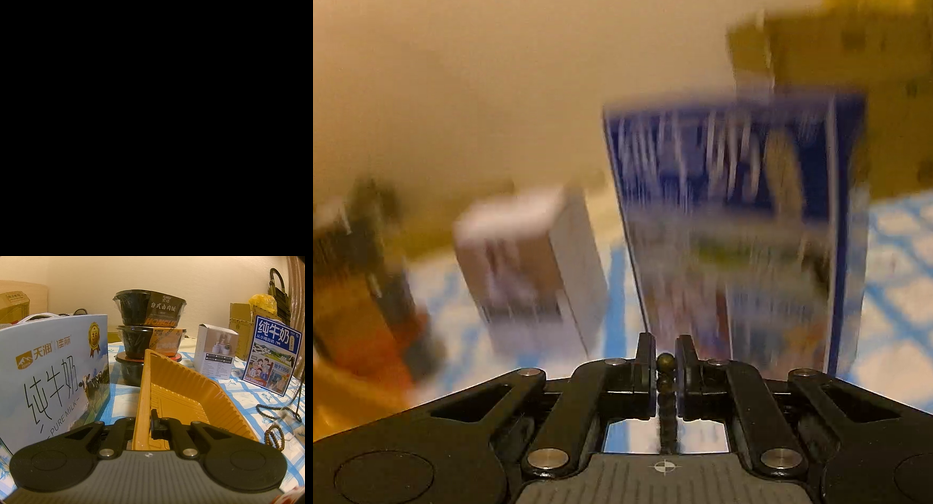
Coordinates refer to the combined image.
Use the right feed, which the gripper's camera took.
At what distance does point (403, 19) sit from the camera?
102.1 cm

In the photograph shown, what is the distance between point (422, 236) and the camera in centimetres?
96.7

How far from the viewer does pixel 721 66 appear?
1.114m

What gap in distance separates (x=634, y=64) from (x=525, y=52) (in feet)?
1.129

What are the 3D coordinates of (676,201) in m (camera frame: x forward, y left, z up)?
(0.349, -0.047, 0.045)

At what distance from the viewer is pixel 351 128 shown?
115.8 cm

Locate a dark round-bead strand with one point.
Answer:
[665,391]

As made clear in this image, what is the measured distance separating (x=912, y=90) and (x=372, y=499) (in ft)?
3.077

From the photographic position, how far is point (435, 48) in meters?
1.075

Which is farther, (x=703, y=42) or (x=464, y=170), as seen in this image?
(x=464, y=170)

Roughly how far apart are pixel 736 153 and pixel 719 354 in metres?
0.208

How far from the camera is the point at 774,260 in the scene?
0.985ft

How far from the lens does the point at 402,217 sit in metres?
1.189

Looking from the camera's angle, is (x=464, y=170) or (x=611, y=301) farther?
(x=464, y=170)

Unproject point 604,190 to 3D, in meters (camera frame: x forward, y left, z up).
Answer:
(1.160, 0.055, 0.180)

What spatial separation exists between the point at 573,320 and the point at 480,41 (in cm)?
104.2

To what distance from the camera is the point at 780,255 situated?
0.294m
